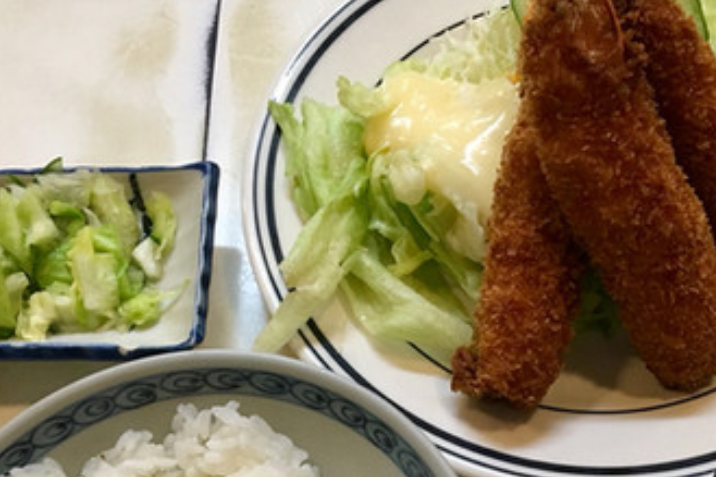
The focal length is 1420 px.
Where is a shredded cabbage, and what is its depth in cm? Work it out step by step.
Location: (399, 192)
Endpoints: (277, 349), (477, 18)
Size in the image = sqrt((477 - 277)^2 + (349 - 18)^2) = 387 px
Actual size: about 13.6 cm
Distance from the camera = focal length * actual size / size in the image = 1420 * 13.6 / 387 = 49.9 cm
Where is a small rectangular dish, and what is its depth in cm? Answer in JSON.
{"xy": [57, 345], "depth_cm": 46.8}
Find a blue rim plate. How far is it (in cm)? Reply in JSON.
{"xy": [603, 375], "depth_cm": 47.8}
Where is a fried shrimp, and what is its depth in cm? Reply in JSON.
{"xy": [616, 164], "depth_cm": 44.0}
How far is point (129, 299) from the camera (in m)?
0.491
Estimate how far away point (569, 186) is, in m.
0.446
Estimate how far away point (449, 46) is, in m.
0.533
